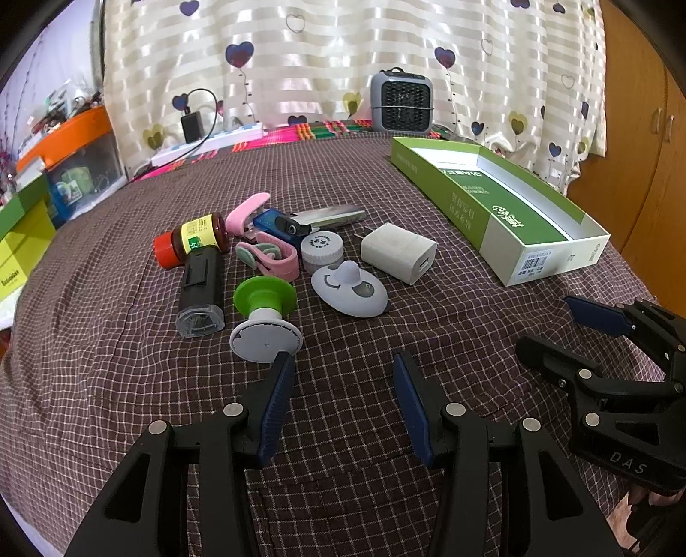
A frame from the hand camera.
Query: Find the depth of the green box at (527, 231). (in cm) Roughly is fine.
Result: 20cm.
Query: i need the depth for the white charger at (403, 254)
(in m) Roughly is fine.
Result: 0.15m.
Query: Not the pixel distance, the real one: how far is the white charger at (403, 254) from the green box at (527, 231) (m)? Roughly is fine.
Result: 0.15m.
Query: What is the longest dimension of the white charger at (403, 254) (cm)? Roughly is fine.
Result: 4cm.
